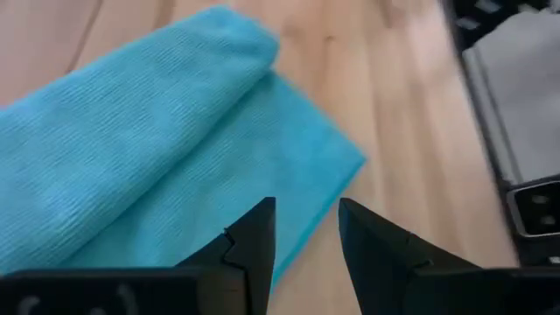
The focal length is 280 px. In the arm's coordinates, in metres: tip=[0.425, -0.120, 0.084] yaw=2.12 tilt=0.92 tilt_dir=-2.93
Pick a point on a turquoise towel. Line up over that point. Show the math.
Turquoise towel: at (171, 134)
Spot straight below the gripper: (252, 246)
Offset right in the picture ≈ -0.056 m
Offset up in the picture ≈ 0.053 m
Picture right, in the arm's axes = (cos(yaw), sin(yaw)) = (cos(2.12), sin(2.12)) = (-0.522, 0.853)
Picture up, in the arm's axes = (-sin(yaw), cos(yaw)) = (-0.853, -0.522)
Move = offset right × picture right + offset up × picture up = -0.056 × (-0.522, 0.853) + 0.053 × (-0.853, -0.522) = (-0.016, -0.075) m
Target = tip + move = (0.425, -0.120) + (-0.016, -0.075) = (0.409, -0.195) m
Length of the move = √((-0.016)² + (-0.075)²) = 0.077 m
Lined up already (within 0.02 m)? 0.077 ≥ 0.02, so no
